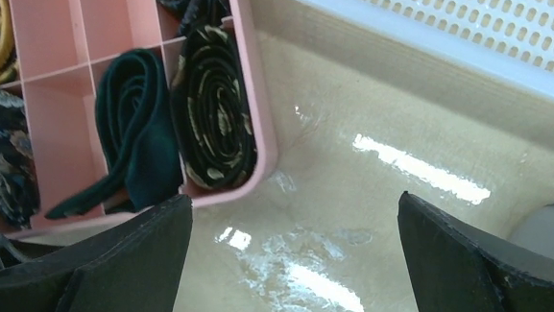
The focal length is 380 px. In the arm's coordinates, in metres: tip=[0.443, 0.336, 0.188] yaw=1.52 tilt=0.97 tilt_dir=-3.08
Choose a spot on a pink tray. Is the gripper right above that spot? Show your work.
Pink tray: at (84, 7)
Spot straight below the gripper: (328, 195)
Offset right in the image ≈ -0.182 m
Offset up in the image ≈ 0.146 m
Image right, in the arm's axes = (cos(yaw), sin(yaw)) = (cos(1.52), sin(1.52)) = (0.051, 0.999)
Image up, in the arm's axes = (-sin(yaw), cos(yaw)) = (-0.999, 0.051)
Move = offset right * image right + offset up * image up = -0.182 * (0.051, 0.999) + 0.146 * (-0.999, 0.051) = (-0.155, -0.174) m
New position = tip + move = (0.443, 0.336) + (-0.155, -0.174) = (0.288, 0.162) m
Distance to move = sqrt((-0.155)^2 + (-0.174)^2) = 0.233 m
Lined up (within 0.02 m)? 0.233 >= 0.02, so no
